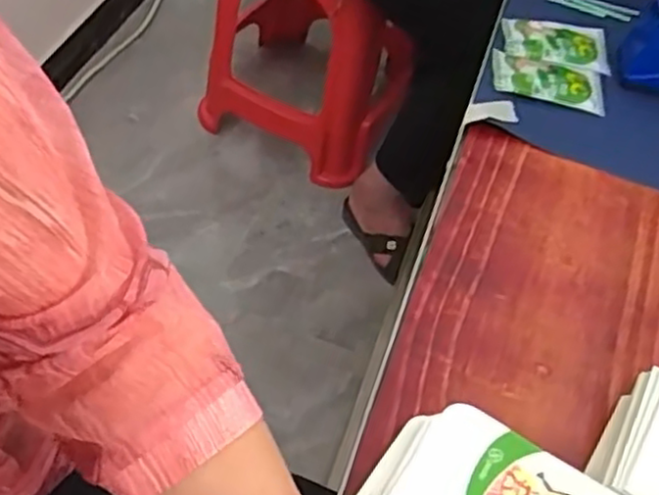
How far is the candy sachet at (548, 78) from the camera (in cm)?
65.4
